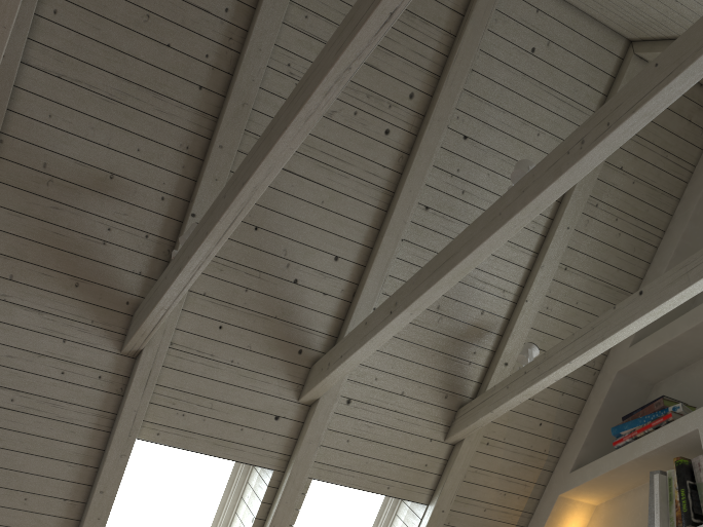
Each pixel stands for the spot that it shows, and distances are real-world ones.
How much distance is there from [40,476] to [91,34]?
126cm

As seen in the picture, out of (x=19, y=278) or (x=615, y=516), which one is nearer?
(x=19, y=278)

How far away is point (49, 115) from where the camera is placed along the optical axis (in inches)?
97.8

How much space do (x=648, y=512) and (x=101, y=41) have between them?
2.40m

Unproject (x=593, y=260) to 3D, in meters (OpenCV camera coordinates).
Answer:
(0.86, -0.01, 3.27)

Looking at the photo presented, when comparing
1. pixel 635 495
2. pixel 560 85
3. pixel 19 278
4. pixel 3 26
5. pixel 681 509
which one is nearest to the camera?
pixel 3 26

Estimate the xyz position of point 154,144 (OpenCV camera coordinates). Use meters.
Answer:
(-0.55, -0.32, 2.60)

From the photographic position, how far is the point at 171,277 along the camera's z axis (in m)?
2.43

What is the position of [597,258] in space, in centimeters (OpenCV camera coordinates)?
(88, -1, 328)

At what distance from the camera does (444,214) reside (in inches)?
118

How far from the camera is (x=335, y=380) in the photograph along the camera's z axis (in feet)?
9.29

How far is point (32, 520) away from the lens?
2.68 metres

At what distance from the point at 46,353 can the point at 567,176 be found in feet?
4.98

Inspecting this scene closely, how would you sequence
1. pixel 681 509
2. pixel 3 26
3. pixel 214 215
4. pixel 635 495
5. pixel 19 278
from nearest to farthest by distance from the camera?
pixel 3 26 → pixel 214 215 → pixel 19 278 → pixel 681 509 → pixel 635 495

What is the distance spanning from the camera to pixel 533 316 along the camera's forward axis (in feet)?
10.4

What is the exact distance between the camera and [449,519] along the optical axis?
3284 mm

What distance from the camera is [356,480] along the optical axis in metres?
3.09

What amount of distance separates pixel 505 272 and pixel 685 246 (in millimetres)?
701

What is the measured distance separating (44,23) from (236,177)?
700mm

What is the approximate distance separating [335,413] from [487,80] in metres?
1.16

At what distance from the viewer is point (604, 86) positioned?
123 inches

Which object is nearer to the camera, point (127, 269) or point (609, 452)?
point (127, 269)
